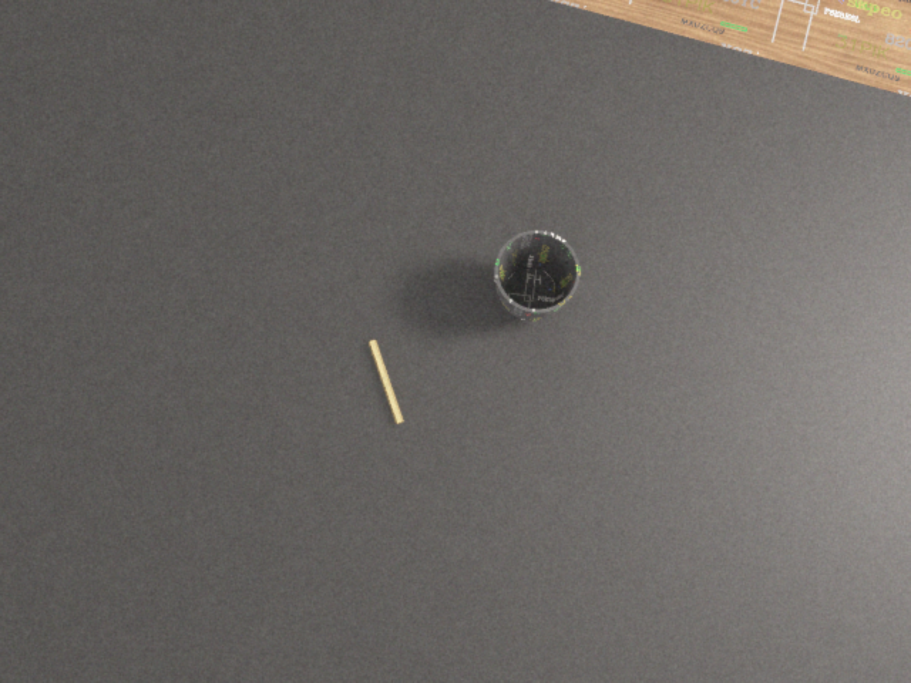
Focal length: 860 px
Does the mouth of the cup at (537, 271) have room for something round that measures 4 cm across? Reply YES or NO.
YES.
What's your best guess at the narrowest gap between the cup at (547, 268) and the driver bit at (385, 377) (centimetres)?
11 cm.
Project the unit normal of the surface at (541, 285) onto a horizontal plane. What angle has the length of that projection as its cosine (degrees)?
90°.
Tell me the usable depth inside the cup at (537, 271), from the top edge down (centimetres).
7 cm.
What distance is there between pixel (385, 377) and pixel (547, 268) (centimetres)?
16 cm.
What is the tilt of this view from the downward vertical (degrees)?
11°.
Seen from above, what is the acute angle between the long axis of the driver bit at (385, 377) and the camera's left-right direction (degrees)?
70°.
